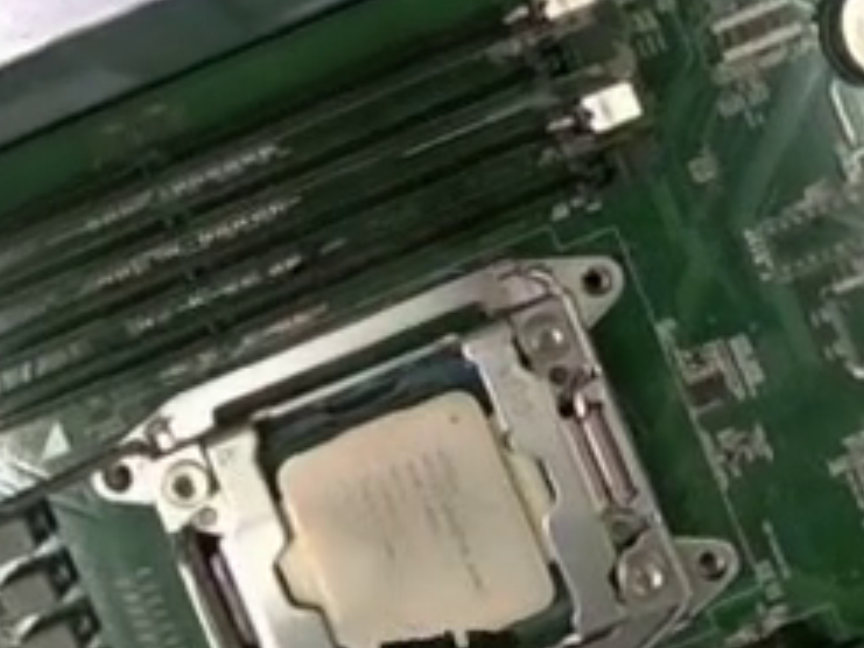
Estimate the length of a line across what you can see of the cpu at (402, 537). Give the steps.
Physical span ≈ 4.5 cm
Edges: (286, 581), (525, 491)
Span in pixels = √((525 − 286)² + (581 − 491)²) = 255 px
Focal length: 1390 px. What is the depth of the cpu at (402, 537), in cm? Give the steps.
Depth = focal length × physical span ÷ span in pixels = 1390 × 4.5 ÷ 255 = 24.5 cm
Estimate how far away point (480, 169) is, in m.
0.248
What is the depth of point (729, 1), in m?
0.250
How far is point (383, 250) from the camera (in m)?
0.249
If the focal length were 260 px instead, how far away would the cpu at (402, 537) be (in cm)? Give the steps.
Depth = focal length × physical span ÷ span in pixels = 260 × 4.5 ÷ 255 = 4.6 cm
